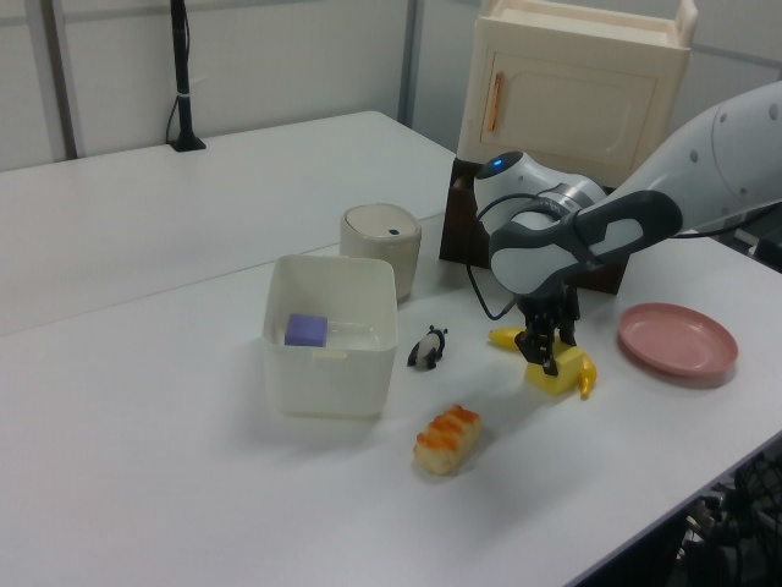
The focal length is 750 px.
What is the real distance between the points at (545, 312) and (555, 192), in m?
0.21
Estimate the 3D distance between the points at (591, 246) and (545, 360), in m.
0.34
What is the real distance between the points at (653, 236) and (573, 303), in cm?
38.9
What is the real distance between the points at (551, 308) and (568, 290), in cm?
8.7
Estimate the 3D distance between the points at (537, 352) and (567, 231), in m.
0.31
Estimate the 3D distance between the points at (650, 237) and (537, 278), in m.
0.15
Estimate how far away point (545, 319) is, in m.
1.09
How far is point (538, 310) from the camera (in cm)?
105.8
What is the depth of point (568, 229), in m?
0.81
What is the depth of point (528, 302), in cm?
105.7
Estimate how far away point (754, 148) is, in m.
0.66
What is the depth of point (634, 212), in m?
0.75
